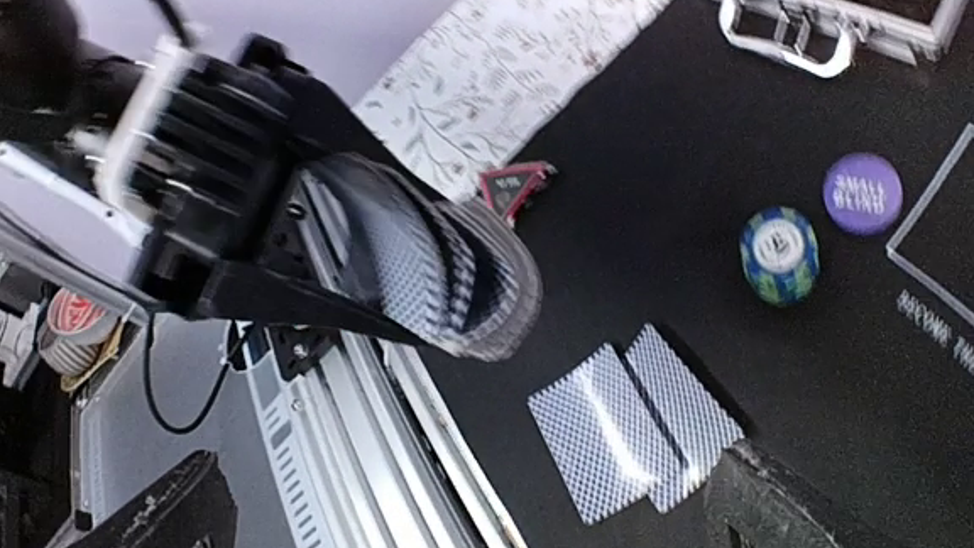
| fingertip-to-purple disc distance | 284 mm |
